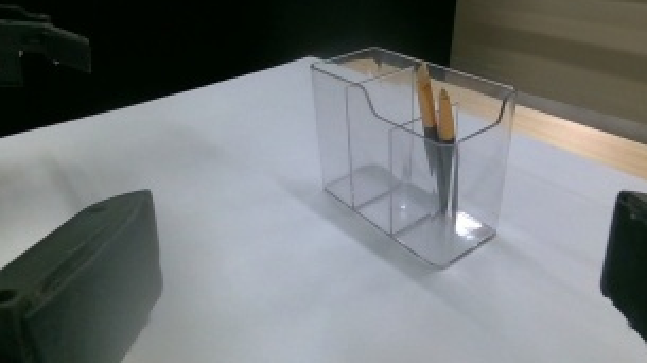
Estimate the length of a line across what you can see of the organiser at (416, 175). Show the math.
True size ≈ 13.1 cm
Edge pixels: (319, 143), (506, 172)
Apparent size = √((506 - 319)² + (172 - 143)²) = 189 px
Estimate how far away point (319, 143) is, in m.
0.342
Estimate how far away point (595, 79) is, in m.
1.354
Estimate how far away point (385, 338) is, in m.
0.238
